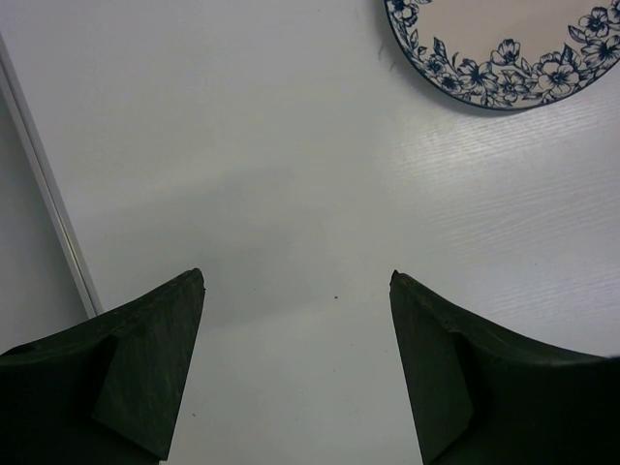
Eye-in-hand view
Is the floral plate @ (496, 53) left or right of the robot hand?
Answer: For the floral plate @ (496, 53), it's right.
how far forward must the claw go to be level with the floral plate @ (496, 53)
(Unit: cm)
Answer: Looks like 24.6 centimeters.
